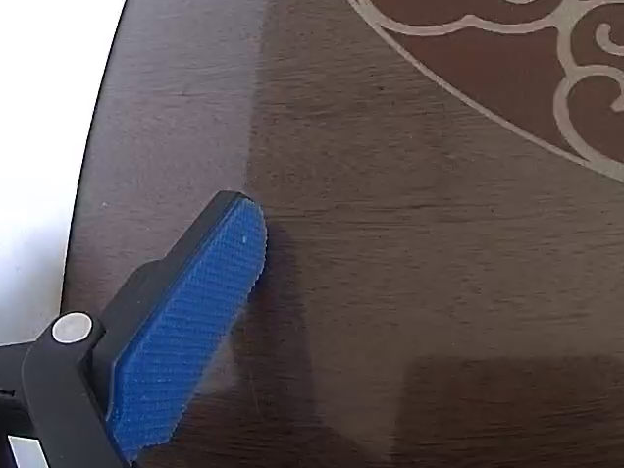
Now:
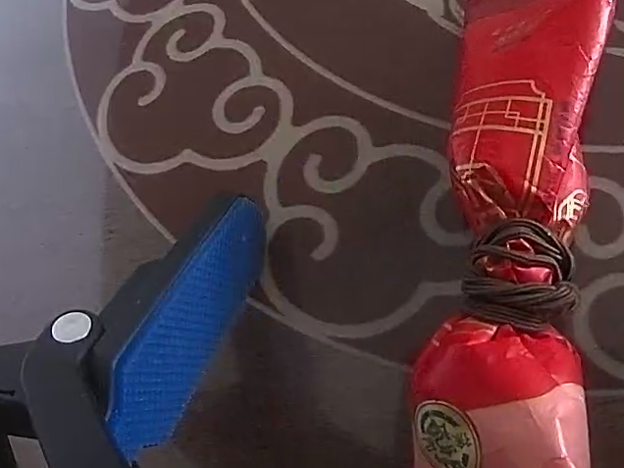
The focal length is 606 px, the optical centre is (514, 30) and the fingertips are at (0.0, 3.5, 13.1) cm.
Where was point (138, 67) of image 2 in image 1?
out of view
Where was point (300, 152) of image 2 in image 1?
[590, 21]
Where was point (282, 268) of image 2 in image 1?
[581, 119]
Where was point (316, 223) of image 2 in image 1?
[612, 80]
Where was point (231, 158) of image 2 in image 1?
[518, 24]
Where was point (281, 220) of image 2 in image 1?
[577, 77]
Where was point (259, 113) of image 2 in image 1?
out of view
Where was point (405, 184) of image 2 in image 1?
out of view
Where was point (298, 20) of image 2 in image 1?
out of view
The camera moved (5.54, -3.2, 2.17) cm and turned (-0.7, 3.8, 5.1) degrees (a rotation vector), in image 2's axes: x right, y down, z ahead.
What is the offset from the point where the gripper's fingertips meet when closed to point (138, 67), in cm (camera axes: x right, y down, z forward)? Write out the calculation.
Match in image 1: out of view, so can't triangulate
Estimated depth ≈ 13.8 cm
Right of the camera ≈ -9.9 cm
Down from the camera ≈ 1.0 cm
From the fingertips = (right, down, depth) − fingertips = (-9.9, 1.0, 13.8) − (0.0, 3.5, 13.1) = (-9.9, -2.5, 0.7) cm
Between the fingers? no
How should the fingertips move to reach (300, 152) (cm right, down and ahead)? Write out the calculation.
Match in image 1: (590, 21)
Lens distortion: large, but it has little effect on this depth
Without the rotation = (590, 21) rotated by (0.7, -3.8, -5.1) degrees = (548, 9)
Shift in x = 548 − 300 = 248 px
Pixels from centre = 548 − 514 = 34 px
Depth = (focal length × move right − pixels from centre × move ahead) ÷ shift = (606 × 5.54 − 34 × 2.17) ÷ 248 = (3357.24 − 73.78) ÷ 248 = 3283.46 ÷ 248 = 13.2 cm
Right of the camera ≈ -5.0 cm
Down from the camera ≈ 2.8 cm
From the fingertips = (right, down, depth) − fingertips = (-5.0, 2.8, 13.2) − (0.0, 3.5, 13.1) = (-5.0, -0.7, 0.1) cm
Between the fingers? maybe
